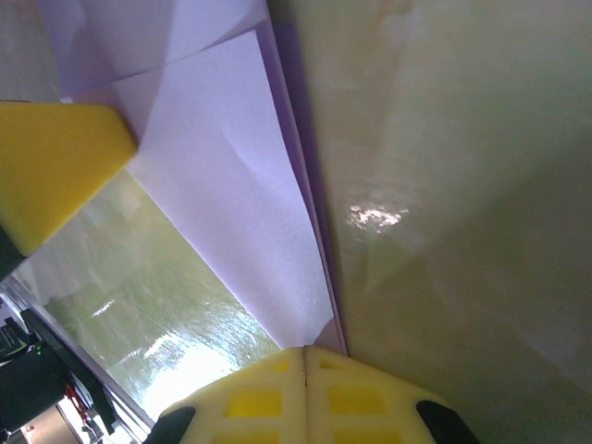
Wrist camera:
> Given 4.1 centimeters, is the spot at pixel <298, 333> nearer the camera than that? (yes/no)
No.
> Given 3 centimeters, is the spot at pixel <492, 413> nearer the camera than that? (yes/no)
No.
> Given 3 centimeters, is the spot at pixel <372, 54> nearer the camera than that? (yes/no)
No.
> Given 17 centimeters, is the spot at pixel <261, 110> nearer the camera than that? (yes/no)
Yes.
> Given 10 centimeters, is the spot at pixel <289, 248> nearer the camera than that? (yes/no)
Yes.
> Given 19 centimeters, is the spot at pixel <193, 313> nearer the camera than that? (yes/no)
Yes.
